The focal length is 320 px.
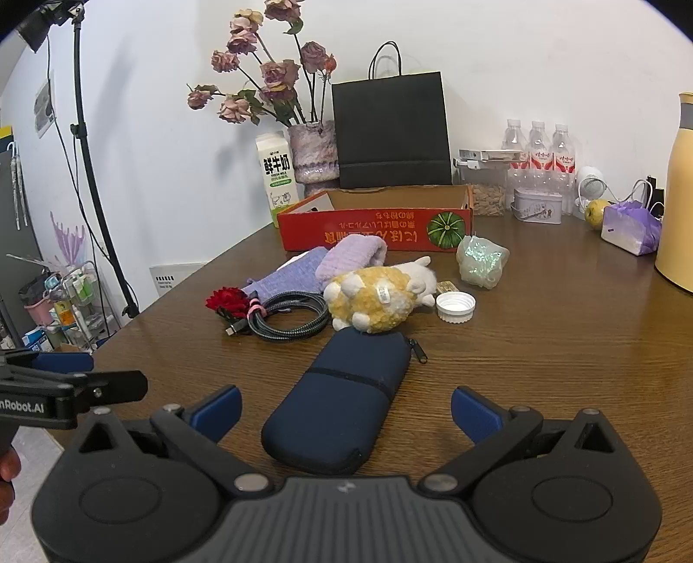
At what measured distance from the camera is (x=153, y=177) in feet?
3.228

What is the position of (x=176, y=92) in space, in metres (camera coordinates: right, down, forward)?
(-0.577, -0.739, 0.780)

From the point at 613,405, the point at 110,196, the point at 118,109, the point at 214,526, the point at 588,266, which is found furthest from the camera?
the point at 110,196

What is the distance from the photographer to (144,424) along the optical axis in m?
0.076

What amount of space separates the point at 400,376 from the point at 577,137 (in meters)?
0.766

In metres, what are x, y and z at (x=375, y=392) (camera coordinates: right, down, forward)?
(0.018, 0.055, 0.215)

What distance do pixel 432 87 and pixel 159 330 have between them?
0.661 metres

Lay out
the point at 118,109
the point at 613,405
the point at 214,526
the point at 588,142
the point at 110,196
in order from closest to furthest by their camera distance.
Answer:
the point at 214,526 < the point at 613,405 < the point at 588,142 < the point at 118,109 < the point at 110,196

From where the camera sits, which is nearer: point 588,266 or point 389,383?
point 389,383

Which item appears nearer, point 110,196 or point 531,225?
point 531,225

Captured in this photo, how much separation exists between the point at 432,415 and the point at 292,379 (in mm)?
122

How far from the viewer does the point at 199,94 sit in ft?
1.939

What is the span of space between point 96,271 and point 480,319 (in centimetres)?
176.5

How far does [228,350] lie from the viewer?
322 mm

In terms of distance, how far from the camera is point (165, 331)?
0.377 m

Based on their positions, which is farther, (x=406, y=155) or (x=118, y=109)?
(x=118, y=109)

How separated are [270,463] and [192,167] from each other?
104.6 centimetres

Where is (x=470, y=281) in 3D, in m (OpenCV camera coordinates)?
(0.143, -0.036, 0.358)

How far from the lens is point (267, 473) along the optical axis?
0.191 meters

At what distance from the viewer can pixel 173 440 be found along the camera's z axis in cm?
6.7

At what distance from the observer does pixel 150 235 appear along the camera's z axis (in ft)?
3.732

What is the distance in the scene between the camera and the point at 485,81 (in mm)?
564

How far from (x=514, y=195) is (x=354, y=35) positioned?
0.559 meters
